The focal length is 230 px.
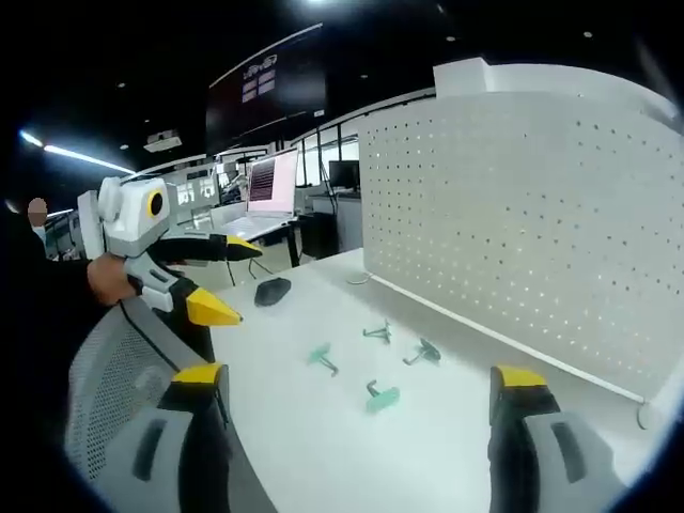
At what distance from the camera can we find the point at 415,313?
0.40 metres

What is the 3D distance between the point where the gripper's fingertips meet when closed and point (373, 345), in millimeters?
215

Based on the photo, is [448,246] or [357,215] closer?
[448,246]

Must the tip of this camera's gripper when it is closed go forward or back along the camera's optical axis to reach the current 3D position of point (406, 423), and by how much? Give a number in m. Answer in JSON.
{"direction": "forward", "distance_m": 0.071}

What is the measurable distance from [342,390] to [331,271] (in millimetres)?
368

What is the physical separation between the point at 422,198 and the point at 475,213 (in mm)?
100

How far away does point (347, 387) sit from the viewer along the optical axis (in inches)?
10.12

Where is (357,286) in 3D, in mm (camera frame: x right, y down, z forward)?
(4, 56, 510)

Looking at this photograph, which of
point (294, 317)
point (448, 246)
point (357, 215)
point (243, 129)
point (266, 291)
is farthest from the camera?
point (357, 215)

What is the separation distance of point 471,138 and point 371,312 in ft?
1.12

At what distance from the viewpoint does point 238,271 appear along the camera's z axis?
2.60m

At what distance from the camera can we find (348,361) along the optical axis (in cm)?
30.1

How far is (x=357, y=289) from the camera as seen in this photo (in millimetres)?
498

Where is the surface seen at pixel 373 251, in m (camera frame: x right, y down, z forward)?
(0.041, -0.024, 0.515)

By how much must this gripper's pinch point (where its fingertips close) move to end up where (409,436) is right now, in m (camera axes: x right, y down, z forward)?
(0.046, 0.130, 0.055)

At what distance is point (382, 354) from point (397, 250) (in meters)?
0.22

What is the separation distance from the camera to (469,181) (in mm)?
283

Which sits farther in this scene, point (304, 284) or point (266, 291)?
point (304, 284)

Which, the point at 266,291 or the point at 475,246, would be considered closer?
the point at 475,246

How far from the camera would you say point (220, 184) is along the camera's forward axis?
443.3 centimetres

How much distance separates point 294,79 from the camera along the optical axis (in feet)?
1.58

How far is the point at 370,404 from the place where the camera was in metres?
0.23

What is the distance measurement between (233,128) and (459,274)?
84.2 centimetres

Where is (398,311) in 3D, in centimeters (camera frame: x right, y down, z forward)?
(8.0, 9.2, 41.1)

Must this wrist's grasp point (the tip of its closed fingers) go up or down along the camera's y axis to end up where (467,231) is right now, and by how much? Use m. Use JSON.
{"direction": "up", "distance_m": 0.102}

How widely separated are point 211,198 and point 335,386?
18.371ft

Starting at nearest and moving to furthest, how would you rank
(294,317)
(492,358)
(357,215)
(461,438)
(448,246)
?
(461,438) < (492,358) < (448,246) < (294,317) < (357,215)
